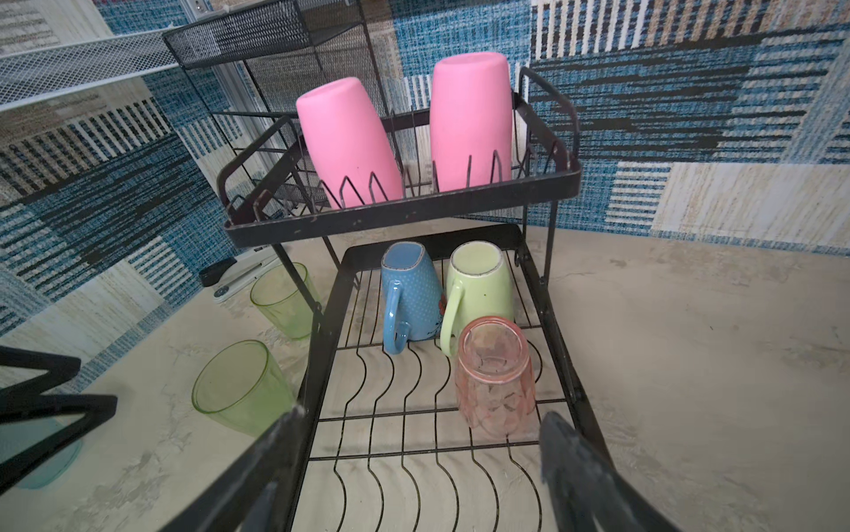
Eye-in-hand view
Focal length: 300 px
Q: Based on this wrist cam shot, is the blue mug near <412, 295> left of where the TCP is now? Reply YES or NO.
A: YES
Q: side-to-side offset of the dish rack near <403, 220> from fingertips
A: 0.5 inches left
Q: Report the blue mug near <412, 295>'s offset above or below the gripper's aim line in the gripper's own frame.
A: 4.2 inches down
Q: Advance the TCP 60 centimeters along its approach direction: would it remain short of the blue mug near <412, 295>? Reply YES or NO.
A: NO
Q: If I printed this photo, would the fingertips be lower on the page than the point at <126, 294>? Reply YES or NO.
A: YES
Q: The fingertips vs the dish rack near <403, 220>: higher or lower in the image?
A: lower
